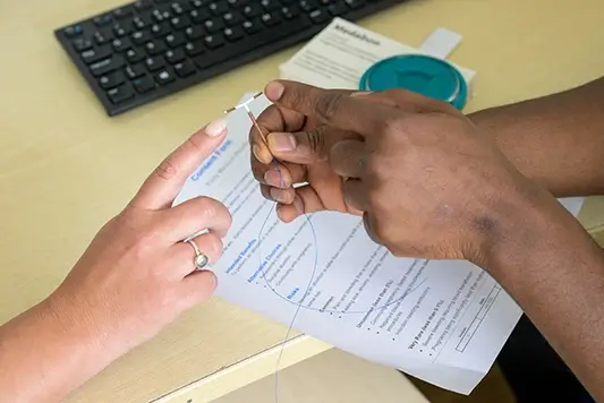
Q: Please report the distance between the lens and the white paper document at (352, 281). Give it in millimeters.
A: 1044
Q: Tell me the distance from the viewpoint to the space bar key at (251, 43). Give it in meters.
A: 1.194
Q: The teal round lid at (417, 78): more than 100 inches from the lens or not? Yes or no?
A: no
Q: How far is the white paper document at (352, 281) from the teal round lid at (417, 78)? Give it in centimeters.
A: 21.4
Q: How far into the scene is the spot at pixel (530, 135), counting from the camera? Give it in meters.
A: 1.087
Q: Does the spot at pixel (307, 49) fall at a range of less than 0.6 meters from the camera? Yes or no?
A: no
